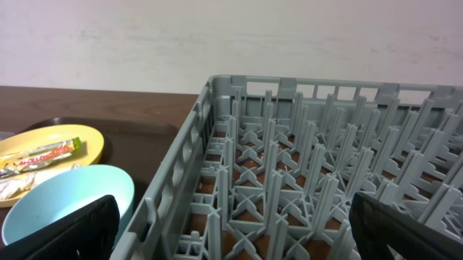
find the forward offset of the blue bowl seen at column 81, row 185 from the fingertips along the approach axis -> 16.1 centimetres
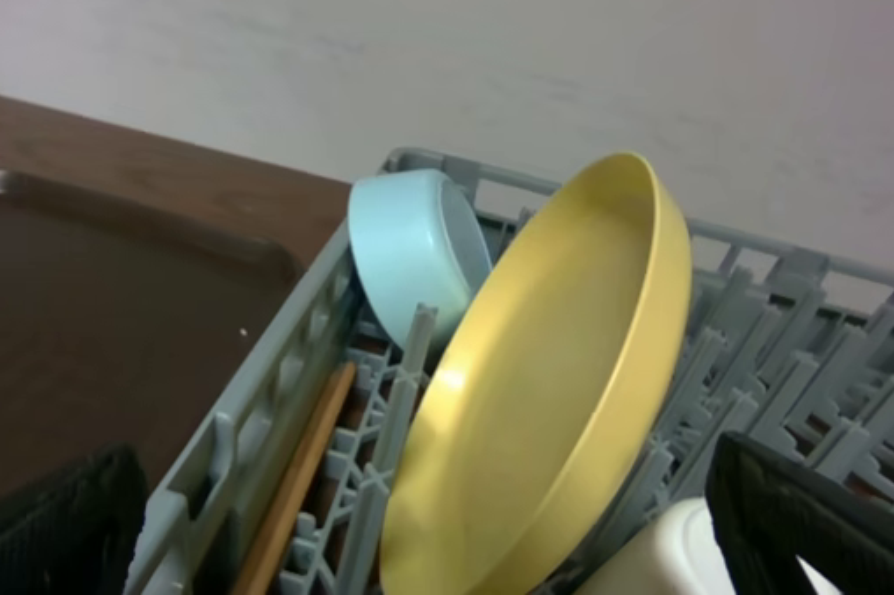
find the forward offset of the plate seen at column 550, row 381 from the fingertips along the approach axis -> 13.7 centimetres
